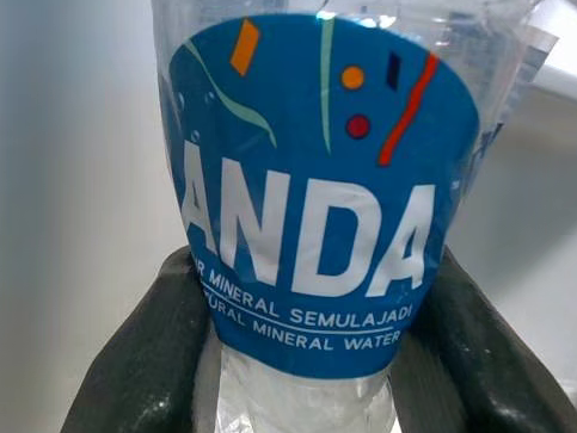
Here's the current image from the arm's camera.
The z-distance from the camera to the bottle at (318, 191) is 58 mm.
Measured from the camera, the surface at (75, 418) is 59 mm away.
The scene depth at the surface at (444, 271) is 74 mm.
By my estimate, the surface at (139, 333) is 65 mm from the camera.
Straight-line distance, the bottle at (318, 191) to the surface at (364, 255): 11 mm.
